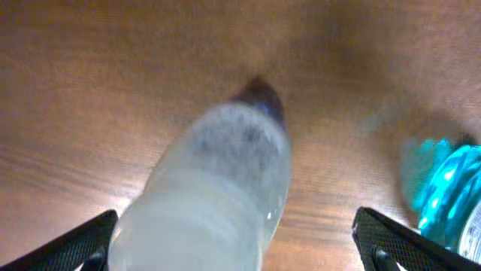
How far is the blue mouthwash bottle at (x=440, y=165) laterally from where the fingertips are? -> Right 13.7 centimeters.
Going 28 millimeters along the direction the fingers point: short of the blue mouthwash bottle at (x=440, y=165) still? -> Yes.
